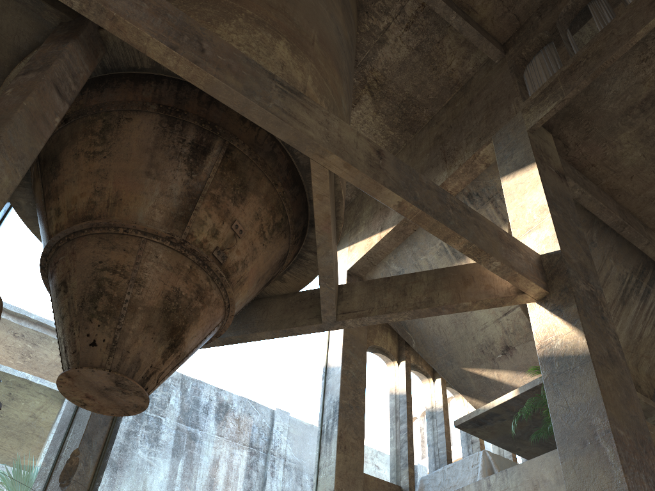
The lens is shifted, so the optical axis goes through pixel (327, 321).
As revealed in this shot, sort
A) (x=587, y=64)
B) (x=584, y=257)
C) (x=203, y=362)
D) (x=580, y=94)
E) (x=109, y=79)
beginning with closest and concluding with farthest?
1. (x=109, y=79)
2. (x=584, y=257)
3. (x=587, y=64)
4. (x=580, y=94)
5. (x=203, y=362)

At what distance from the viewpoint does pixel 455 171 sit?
9753 mm

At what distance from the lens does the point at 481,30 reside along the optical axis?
9.83 m

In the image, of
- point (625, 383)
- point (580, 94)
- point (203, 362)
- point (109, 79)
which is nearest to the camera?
point (109, 79)

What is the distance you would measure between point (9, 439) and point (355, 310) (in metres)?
42.6

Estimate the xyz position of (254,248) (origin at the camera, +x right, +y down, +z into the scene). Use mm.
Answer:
(-776, -781, 6005)

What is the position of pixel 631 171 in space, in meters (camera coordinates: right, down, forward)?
(5.14, -2.55, 9.51)

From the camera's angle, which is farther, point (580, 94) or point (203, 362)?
point (203, 362)

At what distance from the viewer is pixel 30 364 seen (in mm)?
41953

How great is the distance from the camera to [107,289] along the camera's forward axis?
506cm

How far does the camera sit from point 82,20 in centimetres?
511

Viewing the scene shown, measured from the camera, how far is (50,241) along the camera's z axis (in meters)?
5.38

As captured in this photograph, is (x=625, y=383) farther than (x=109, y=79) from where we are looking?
Yes

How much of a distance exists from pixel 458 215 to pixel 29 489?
38968mm

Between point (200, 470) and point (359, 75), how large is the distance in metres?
38.2

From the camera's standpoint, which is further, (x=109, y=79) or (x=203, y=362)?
(x=203, y=362)

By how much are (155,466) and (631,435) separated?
1807 inches

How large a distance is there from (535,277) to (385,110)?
20.1ft

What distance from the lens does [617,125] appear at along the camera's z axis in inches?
350

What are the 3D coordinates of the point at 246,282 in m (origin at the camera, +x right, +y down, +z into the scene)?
(-0.88, -0.42, 6.10)

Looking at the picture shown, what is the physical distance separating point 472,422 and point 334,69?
631 centimetres

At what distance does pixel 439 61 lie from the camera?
10484 mm

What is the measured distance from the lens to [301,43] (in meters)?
6.42
